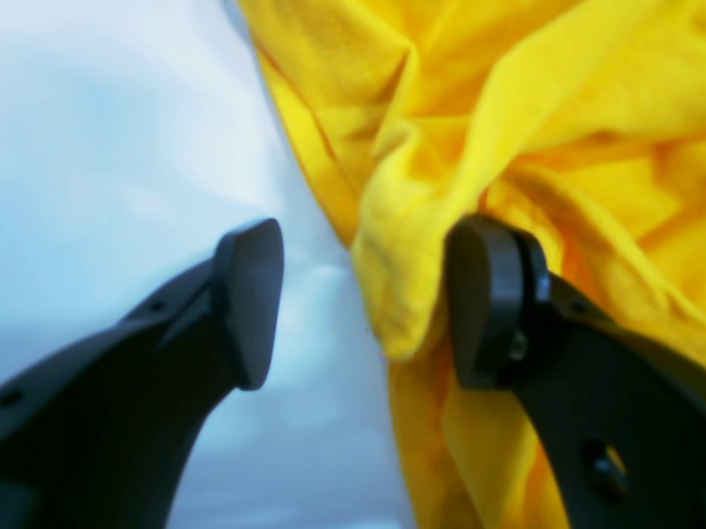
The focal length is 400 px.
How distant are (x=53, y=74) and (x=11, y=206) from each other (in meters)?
0.051

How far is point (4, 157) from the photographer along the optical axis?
14.7 centimetres

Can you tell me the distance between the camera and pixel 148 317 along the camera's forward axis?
7.6 centimetres

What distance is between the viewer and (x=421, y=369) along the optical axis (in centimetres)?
10.6

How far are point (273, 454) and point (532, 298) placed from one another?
10.6 cm

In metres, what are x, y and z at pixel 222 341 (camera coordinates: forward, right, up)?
(0.084, -0.027, -0.016)

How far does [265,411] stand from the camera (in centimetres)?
13.6

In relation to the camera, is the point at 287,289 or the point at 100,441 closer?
the point at 100,441

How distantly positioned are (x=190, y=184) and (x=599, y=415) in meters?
0.123

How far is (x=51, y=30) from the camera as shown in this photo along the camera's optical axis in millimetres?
132

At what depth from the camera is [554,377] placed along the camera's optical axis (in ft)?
0.252

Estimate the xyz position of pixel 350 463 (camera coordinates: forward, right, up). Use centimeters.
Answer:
(13.1, -0.1, -6.6)

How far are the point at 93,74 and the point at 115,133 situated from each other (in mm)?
19

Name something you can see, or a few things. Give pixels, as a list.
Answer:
- t-shirt [404, 294]

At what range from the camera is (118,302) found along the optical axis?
145 millimetres

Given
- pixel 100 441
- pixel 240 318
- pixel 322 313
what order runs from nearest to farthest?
pixel 100 441 → pixel 240 318 → pixel 322 313

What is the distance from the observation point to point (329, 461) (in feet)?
0.436

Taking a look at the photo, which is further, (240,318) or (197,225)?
(197,225)
